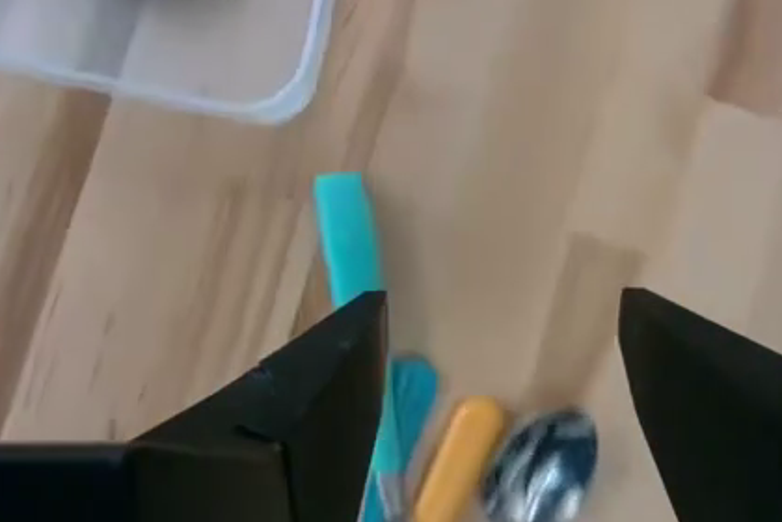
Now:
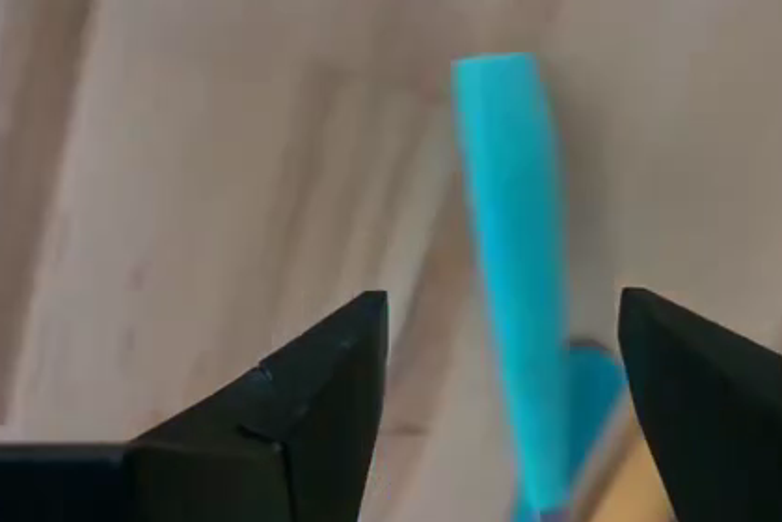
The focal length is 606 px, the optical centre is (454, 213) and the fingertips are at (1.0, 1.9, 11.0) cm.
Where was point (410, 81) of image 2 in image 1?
[286, 196]
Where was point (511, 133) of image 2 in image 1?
[348, 219]
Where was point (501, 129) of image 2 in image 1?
[341, 216]
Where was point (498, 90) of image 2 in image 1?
[338, 192]
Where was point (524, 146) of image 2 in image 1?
[354, 231]
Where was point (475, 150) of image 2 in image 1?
[324, 235]
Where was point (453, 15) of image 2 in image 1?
[313, 156]
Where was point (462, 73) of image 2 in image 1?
[317, 185]
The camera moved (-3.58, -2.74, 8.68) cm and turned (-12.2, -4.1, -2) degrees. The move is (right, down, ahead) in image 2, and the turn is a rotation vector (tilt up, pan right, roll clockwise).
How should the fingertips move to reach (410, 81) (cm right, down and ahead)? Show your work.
Same point in image 1: (286, 196)
Lens distortion: small
With the camera's turn undone = (286, 196) rotated by (12.2, 4.1, 2) degrees = (331, 60)
Shift in x = 331 - 410 = -79 px
Pixels from centre = 331 - 454 = -123 px
Depth = (focal length * move right - pixels from centre * move ahead) / shift = (606 * (-3.58) - (-123) * 8.68) / (-79) = (-2169.48 - (-1067.64)) / (-79) = -1101.84 / (-79) = 13.9 cm
Right of the camera = (x - centre x) * depth / focal length = (410 - 454) * 13.9 / 606 = -1.0 cm
Down from the camera = (y - centre y) * depth / focal length = (81 - 213) * 13.9 / 606 = -3.0 cm
Offset = (right, down, depth) - fingertips = (-1.0, -3.0, 13.9) - (1.0, 1.9, 11.0) = (-2.0, -4.9, 2.9) cm
Between the fingers? no
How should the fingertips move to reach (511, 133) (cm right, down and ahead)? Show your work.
Same point in image 1: (348, 219)
Lens distortion: small
With the camera's turn undone = (348, 219) rotated by (12.2, 4.1, 2) degrees = (393, 86)
Shift in x = 393 - 511 = -118 px
Pixels from centre = 393 - 454 = -61 px
Depth = (focal length * move right - pixels from centre * move ahead) / shift = (606 * (-3.58) - (-61) * 8.68) / (-118) = (-2169.48 - (-529.48)) / (-118) = -1640 / (-118) = 13.9 cm
Right of the camera = (x - centre x) * depth / focal length = (511 - 454) * 13.9 / 606 = 1.3 cm
Down from the camera = (y - centre y) * depth / focal length = (133 - 213) * 13.9 / 606 = -1.8 cm
Offset = (right, down, depth) - fingertips = (1.3, -1.8, 13.9) - (1.0, 1.9, 11.0) = (0.3, -3.7, 2.9) cm
Between the fingers? no
